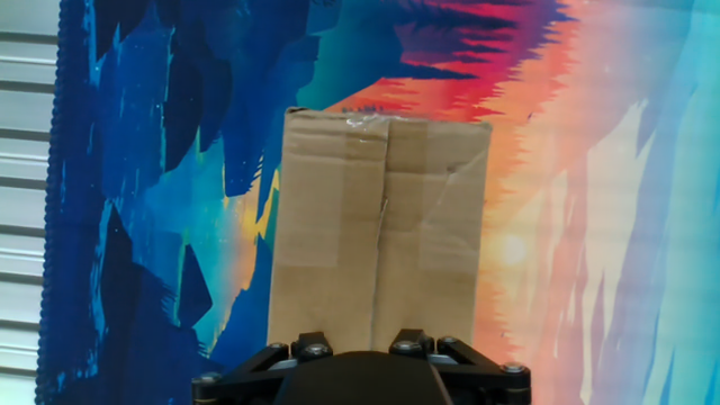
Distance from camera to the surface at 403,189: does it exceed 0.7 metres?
No
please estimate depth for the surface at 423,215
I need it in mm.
Close to 267 millimetres.
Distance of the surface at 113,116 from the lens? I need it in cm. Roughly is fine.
I'd say 42 centimetres.
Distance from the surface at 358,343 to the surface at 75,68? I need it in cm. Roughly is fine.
Approximately 33 centimetres.
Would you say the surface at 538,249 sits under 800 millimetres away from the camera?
Yes
